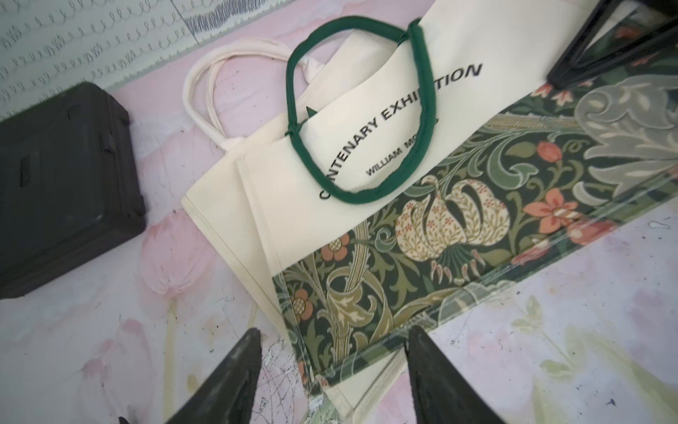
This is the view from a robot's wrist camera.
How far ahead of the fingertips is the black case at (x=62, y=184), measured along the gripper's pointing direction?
7.9 inches
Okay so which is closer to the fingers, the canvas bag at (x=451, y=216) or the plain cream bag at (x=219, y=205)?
The canvas bag
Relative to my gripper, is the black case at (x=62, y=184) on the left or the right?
Left
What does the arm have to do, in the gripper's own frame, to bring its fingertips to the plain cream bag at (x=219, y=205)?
6.1 inches to the left / 2.3 inches down / 8.9 inches forward
